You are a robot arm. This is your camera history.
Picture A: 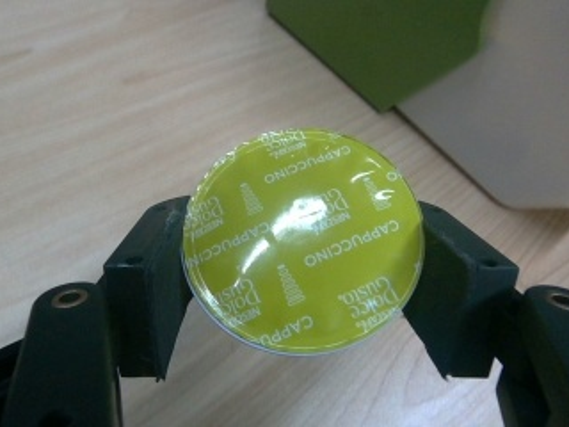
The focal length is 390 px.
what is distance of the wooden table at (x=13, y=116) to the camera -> Roughly 20.0 cm.
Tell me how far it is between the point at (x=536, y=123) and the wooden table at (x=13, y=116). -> ~26.6 cm
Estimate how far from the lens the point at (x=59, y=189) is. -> Somewhere near 18.4 cm.
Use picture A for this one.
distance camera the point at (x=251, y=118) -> The depth is 22.9 cm.
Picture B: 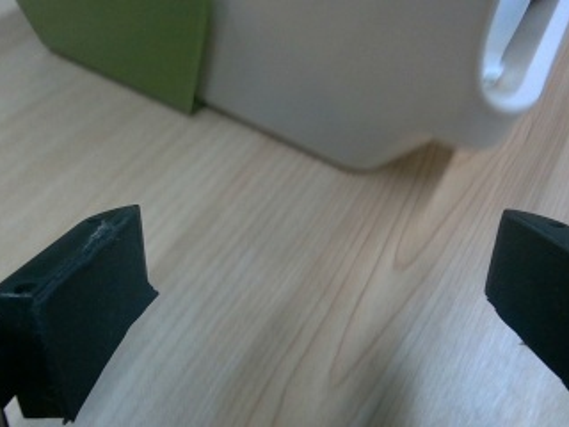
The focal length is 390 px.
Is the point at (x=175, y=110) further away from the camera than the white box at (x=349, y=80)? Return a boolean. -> True
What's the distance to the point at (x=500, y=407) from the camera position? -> 12.0 cm.
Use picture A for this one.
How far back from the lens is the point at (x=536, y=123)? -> Around 18.7 cm.
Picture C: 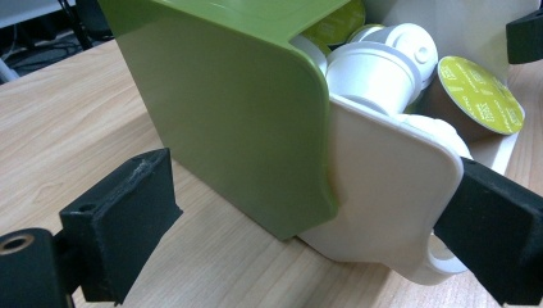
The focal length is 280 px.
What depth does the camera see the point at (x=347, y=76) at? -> I'd estimate 13.1 cm.
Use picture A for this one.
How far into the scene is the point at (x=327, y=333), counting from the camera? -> Around 7.3 cm.
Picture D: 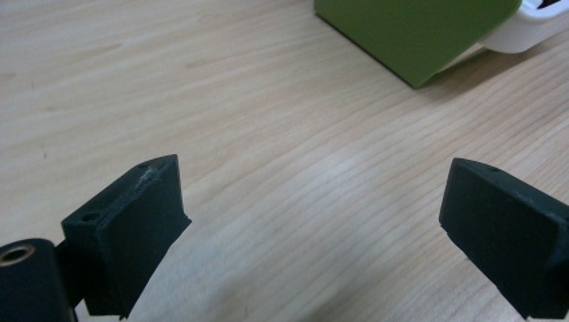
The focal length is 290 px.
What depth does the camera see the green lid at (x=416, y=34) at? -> 17.3 cm.
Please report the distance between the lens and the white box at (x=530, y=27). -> It's 13.4 cm away.
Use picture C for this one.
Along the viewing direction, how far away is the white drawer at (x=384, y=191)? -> Approximately 8.1 cm.
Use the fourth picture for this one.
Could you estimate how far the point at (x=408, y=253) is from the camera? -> About 13.0 cm from the camera.
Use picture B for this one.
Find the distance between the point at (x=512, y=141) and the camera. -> The point at (x=512, y=141) sits about 17.8 cm away.
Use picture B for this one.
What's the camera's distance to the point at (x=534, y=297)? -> Looks like 7.5 cm.
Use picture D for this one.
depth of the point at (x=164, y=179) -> 8.3 cm.
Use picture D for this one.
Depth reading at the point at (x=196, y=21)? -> Close to 24.6 cm.
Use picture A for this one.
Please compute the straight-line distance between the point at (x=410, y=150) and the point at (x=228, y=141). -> Estimated: 10.9 cm.
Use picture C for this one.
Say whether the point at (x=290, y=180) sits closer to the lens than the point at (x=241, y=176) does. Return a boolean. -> True
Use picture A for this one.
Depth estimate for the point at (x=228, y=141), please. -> 21.7 cm from the camera.
